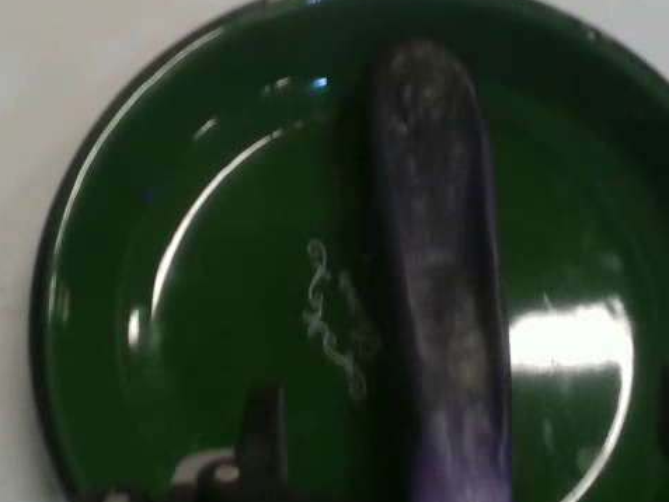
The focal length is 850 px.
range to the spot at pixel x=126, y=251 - 26.2 cm
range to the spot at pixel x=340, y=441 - 26.1 cm
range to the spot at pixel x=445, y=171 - 27.1 cm
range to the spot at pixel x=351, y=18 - 28.5 cm
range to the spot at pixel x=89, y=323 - 24.7 cm
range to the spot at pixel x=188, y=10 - 31.5 cm
